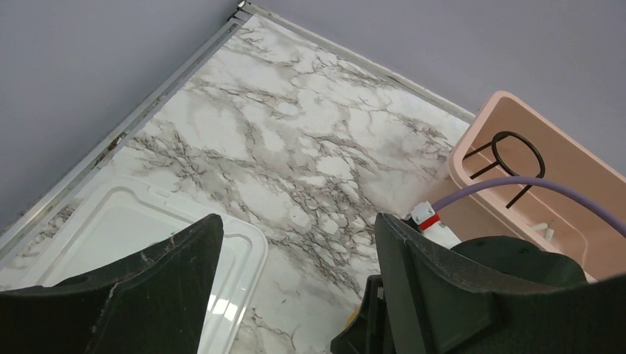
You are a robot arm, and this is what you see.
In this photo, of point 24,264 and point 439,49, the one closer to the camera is point 24,264.
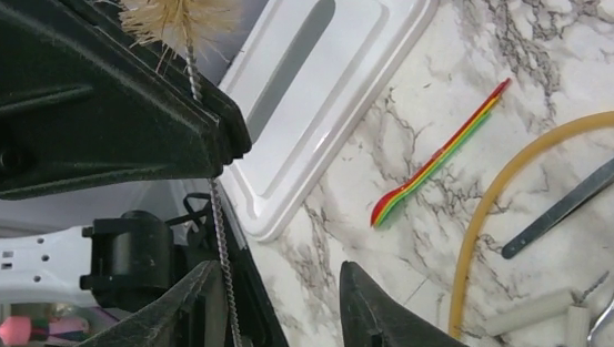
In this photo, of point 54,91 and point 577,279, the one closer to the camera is point 54,91.
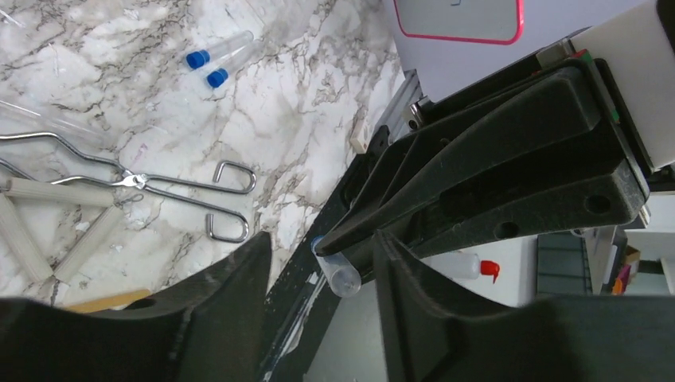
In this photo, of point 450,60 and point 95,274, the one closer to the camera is point 95,274.
